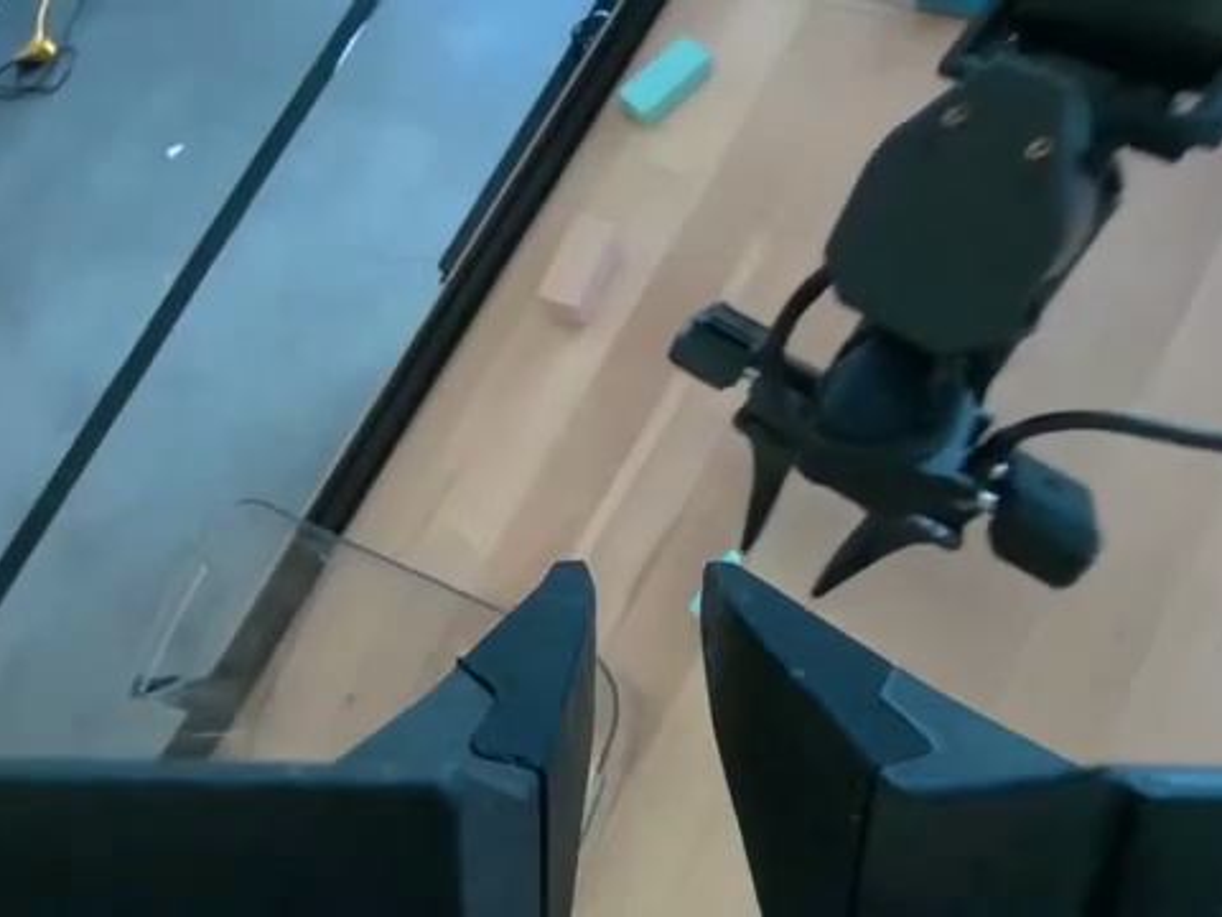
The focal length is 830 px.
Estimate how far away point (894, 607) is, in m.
0.432
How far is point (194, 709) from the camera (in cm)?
50.5
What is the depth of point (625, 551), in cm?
48.3
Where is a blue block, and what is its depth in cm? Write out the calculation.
Location: (675, 75)
Edge pixels: (628, 114), (703, 49)
Size in pixels = √((703 − 628)² + (114 − 49)²) = 99 px
Real size ≈ 6.7 cm
Depth = focal length × real size ÷ size in pixels = 830 × 6.7 ÷ 99 = 56.2 cm
